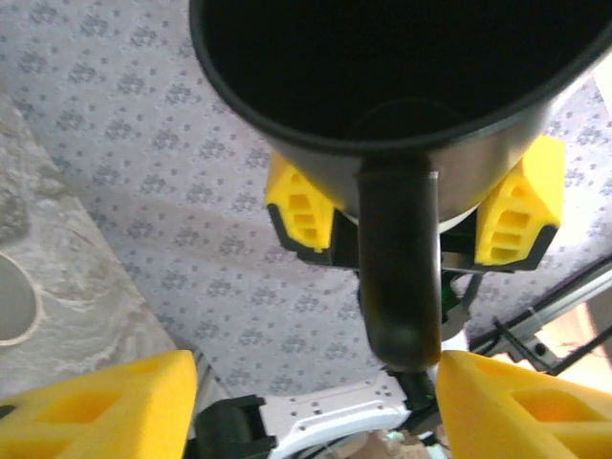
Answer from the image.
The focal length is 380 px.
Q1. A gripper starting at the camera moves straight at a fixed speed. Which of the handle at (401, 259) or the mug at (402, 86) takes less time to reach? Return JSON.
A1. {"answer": "the handle"}

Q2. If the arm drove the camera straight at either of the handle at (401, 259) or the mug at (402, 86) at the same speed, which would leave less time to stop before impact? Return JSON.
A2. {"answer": "the handle"}

